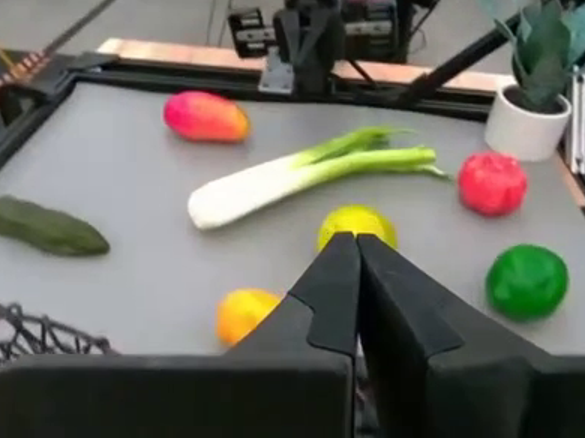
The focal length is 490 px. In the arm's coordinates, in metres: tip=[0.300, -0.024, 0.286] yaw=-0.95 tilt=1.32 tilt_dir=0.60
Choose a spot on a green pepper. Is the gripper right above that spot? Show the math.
Green pepper: at (525, 281)
Spot straight below the gripper: below the picture
Error right in the picture ~ 0.197 m
Error up in the picture ~ 0.216 m
Picture right, in the arm's axes = (cos(yaw), sin(yaw)) = (cos(-0.95), sin(-0.95)) = (0.582, -0.813)
Picture up, in the arm's axes = (-sin(yaw), cos(yaw)) = (0.813, 0.582)
Move = error right * picture right + error up * picture up = 0.197 * (0.582, -0.813) + 0.216 * (0.813, 0.582) = (0.290, -0.034) m
New position = tip + move = (0.300, -0.024) + (0.290, -0.034) = (0.590, -0.058) m
Distance to move = sqrt(0.290**2 + (-0.034)**2) = 0.292 m
Lined up (within 0.02 m)? 0.292 >= 0.02, so no
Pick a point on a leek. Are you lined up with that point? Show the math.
Leek: at (236, 195)
Spot straight below the gripper: below the picture
Error right in the picture ~ -0.069 m
Error up in the picture ~ 0.331 m
Picture right, in the arm's axes = (cos(yaw), sin(yaw)) = (cos(-0.95), sin(-0.95)) = (0.582, -0.813)
Picture up, in the arm's axes = (-sin(yaw), cos(yaw)) = (0.813, 0.582)
Move = error right * picture right + error up * picture up = -0.069 * (0.582, -0.813) + 0.331 * (0.813, 0.582) = (0.229, 0.249) m
New position = tip + move = (0.300, -0.024) + (0.229, 0.249) = (0.529, 0.225) m
Distance to move = sqrt(0.229**2 + 0.249**2) = 0.338 m
Lined up (within 0.02 m)? 0.338 >= 0.02, so no
